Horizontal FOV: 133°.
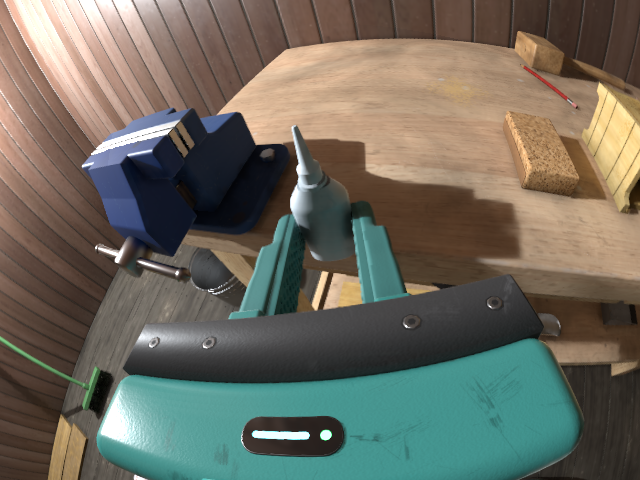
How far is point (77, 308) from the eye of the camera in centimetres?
125.4

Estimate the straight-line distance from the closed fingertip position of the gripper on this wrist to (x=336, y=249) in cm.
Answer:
1.6

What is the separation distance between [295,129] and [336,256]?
8.2 centimetres

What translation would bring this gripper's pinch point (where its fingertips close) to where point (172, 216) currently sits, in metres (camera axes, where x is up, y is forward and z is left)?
(0.011, 0.062, 0.131)

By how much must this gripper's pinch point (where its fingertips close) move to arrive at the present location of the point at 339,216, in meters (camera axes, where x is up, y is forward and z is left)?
(0.002, -0.019, -0.006)

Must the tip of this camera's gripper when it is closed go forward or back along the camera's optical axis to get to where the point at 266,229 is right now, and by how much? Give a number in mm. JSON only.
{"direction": "forward", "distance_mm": 106}

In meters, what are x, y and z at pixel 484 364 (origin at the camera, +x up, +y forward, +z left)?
(-0.024, 0.042, -0.031)

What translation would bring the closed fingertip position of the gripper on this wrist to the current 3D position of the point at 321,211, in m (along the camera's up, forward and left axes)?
(0.004, -0.024, 0.003)

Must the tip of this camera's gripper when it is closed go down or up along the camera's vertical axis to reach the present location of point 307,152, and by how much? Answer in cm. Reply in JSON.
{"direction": "up", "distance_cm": 2.7}

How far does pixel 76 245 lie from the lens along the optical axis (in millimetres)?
1248

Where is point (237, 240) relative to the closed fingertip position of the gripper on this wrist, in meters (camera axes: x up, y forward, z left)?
(-0.010, 0.128, 0.090)

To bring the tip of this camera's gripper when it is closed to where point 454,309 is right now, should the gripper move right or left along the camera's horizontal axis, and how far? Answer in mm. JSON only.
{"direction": "right", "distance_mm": 27}

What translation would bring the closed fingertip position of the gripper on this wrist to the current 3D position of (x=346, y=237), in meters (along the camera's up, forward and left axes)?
(-0.008, -0.004, -0.010)

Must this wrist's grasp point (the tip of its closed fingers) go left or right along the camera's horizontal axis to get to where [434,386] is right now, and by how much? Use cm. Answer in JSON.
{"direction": "right", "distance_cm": 1.7}

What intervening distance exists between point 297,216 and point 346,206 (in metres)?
0.024

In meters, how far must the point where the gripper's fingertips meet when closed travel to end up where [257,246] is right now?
0.144

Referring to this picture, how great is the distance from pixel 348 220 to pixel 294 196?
30 millimetres

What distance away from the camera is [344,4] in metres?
0.500

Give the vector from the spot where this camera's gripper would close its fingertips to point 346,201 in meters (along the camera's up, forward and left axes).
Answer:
(0.009, -0.022, -0.009)

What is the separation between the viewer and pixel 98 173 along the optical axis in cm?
17.9
